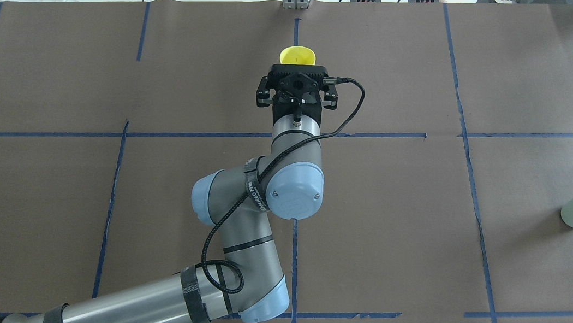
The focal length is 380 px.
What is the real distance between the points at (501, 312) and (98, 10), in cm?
122.0
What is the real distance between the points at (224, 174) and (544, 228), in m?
0.700
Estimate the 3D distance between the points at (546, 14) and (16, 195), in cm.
138.6
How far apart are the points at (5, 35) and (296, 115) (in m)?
0.922
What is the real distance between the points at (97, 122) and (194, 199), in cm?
50.7
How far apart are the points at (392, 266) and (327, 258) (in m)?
0.135
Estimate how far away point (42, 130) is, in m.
0.895
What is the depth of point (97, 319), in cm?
47.8
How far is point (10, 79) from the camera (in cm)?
94.0
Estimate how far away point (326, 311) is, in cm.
76.0
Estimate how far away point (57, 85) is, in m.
0.938
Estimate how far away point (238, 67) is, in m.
0.967
